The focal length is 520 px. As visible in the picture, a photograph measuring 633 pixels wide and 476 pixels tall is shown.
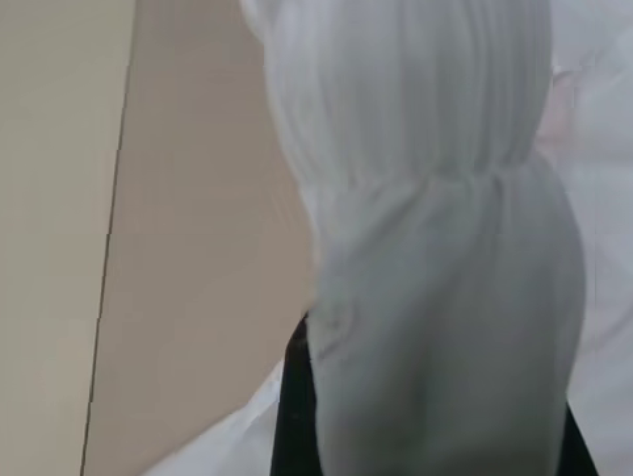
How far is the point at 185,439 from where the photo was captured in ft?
0.832

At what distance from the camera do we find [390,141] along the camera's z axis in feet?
0.252

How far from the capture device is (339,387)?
76 mm

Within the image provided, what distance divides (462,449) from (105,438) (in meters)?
0.244

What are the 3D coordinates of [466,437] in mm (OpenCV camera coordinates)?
(21, 27, 71)

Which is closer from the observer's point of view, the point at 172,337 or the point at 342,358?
the point at 342,358

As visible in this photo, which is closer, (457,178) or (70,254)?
(457,178)

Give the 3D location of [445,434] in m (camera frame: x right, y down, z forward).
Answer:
(0.018, 0.027, 0.072)

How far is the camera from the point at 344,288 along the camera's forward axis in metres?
0.080

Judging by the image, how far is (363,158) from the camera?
0.256ft

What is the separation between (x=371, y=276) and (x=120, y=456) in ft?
0.767

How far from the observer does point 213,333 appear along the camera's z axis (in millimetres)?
268

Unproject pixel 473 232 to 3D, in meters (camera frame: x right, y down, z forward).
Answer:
(0.023, -0.001, 0.076)

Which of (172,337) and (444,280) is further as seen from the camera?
(172,337)

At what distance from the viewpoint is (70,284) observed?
31.3cm

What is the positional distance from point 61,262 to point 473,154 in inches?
12.07

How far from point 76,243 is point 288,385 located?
281mm

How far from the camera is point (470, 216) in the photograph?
0.076 metres

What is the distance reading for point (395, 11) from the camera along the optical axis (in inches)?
2.87

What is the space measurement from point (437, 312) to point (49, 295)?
30.0cm

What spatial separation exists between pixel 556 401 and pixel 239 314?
204mm
